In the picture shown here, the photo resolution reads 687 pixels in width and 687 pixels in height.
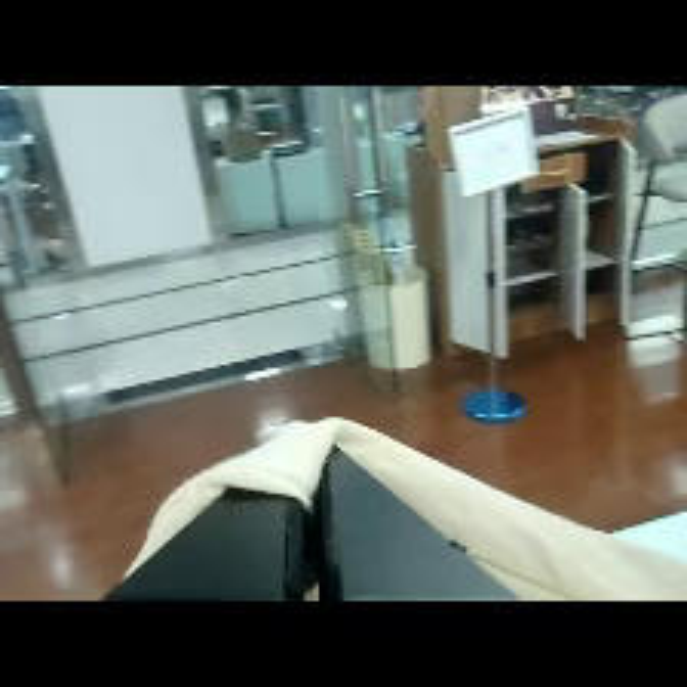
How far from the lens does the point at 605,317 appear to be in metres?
2.98

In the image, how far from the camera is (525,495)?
6.707ft
